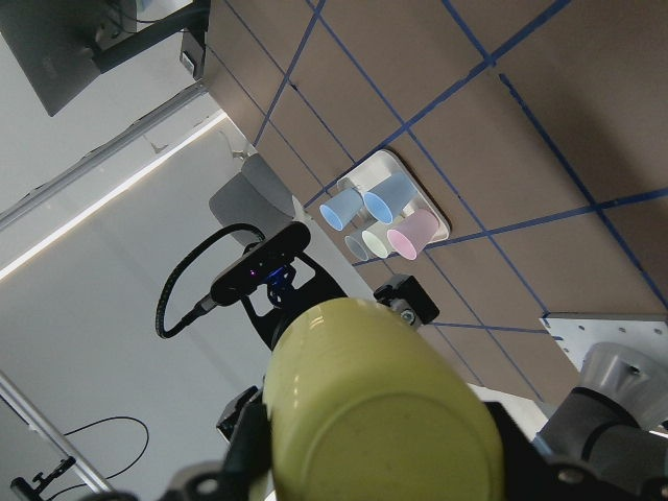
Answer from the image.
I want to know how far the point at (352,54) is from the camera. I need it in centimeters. 81.3
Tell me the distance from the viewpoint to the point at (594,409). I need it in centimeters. 72.6
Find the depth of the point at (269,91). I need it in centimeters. 114.1
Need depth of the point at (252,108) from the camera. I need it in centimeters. 128.6
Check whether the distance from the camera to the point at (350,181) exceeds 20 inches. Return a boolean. true
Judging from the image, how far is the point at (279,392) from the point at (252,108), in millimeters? 1234
